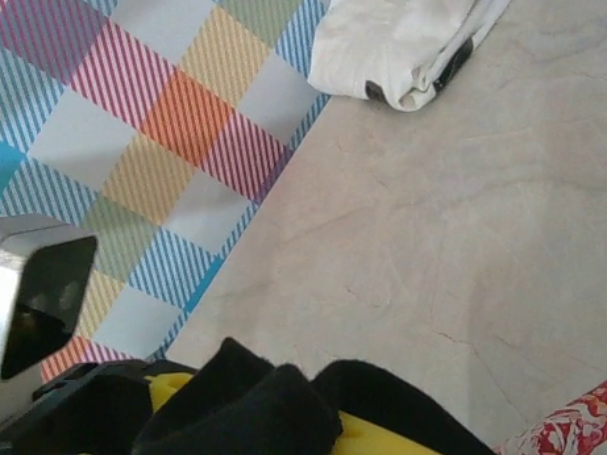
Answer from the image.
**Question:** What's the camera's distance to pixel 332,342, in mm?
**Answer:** The camera is 418mm from pixel 332,342.

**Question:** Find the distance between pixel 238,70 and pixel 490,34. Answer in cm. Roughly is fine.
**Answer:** That's roughly 30cm.

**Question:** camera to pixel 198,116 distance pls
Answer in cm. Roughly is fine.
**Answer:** The depth is 63cm.

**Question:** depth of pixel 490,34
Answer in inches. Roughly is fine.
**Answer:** It's 18in away.

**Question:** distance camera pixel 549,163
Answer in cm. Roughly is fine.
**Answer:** Around 34cm.

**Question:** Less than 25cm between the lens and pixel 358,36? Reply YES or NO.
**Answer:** NO

